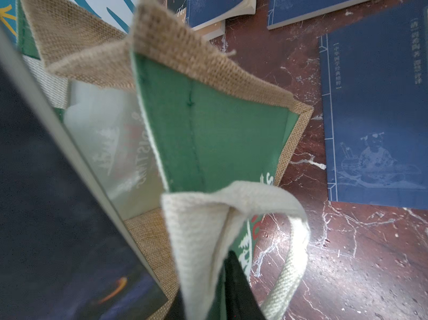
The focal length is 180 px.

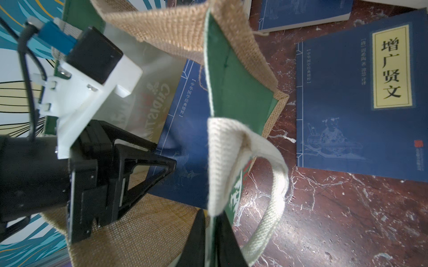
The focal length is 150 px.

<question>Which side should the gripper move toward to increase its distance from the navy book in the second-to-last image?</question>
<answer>left</answer>
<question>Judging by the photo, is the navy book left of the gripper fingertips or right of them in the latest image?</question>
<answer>right</answer>
